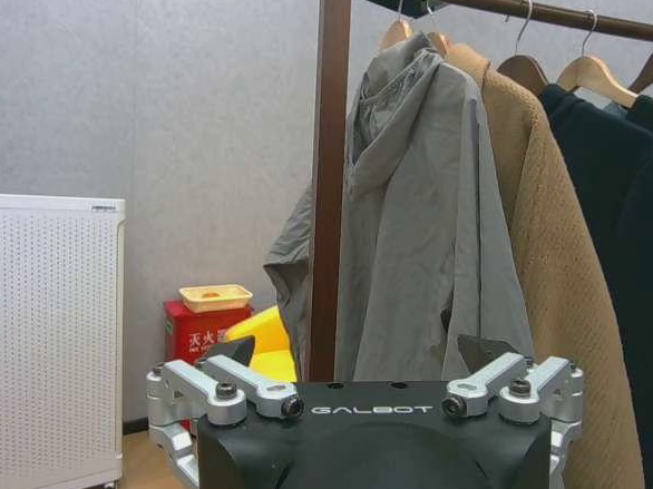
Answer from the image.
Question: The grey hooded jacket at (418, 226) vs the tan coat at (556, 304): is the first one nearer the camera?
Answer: no

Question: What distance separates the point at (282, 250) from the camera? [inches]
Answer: I'd estimate 29.5 in.

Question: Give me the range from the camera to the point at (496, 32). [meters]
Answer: 2.067 m, roughly.

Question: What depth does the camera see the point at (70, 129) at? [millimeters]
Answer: Around 1668 mm.

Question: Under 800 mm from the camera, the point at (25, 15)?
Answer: no

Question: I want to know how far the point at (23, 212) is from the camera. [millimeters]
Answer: 1135 mm.

